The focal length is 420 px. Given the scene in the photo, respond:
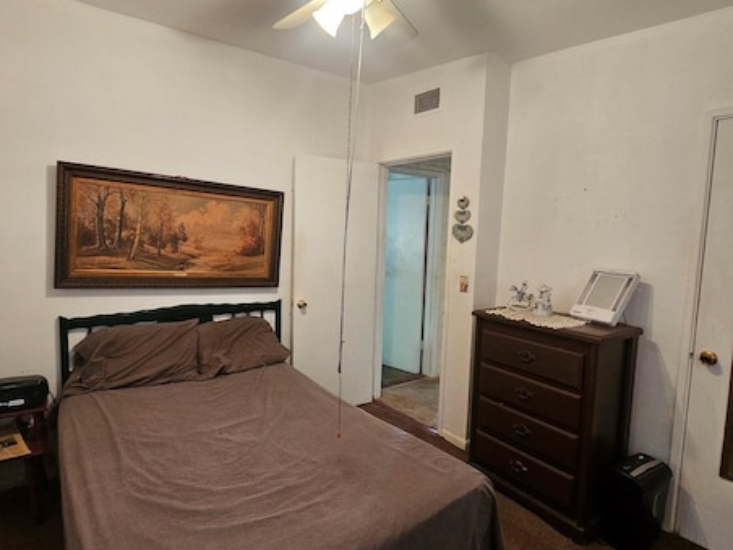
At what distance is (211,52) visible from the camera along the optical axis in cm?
272

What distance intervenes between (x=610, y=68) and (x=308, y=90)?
2016 mm

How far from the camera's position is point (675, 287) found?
2325mm

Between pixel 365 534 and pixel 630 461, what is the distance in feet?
5.65

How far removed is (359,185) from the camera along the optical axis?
11.2ft

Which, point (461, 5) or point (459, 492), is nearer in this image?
point (459, 492)

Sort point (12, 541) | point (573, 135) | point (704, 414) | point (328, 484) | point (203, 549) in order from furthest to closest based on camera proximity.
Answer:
point (573, 135) > point (704, 414) > point (12, 541) > point (328, 484) > point (203, 549)

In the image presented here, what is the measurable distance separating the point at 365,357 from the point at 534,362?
5.18 ft

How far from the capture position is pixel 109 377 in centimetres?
225

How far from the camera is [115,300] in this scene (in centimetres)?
250

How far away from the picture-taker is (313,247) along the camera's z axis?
10.6ft

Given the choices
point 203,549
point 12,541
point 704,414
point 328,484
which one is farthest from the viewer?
point 704,414

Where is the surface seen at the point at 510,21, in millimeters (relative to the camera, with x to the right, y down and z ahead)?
(800, -1432, 2397)

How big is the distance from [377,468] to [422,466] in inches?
7.0

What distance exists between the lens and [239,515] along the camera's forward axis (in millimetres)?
1329

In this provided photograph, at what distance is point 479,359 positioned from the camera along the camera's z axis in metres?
2.67

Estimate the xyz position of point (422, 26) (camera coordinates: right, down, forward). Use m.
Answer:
(0.32, -1.47, 2.48)

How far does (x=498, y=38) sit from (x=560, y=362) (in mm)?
1951

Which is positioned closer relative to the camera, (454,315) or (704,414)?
(704,414)

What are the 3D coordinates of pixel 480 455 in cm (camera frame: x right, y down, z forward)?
(70, 113, 268)

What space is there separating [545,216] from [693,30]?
3.83 ft

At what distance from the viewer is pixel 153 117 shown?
100 inches
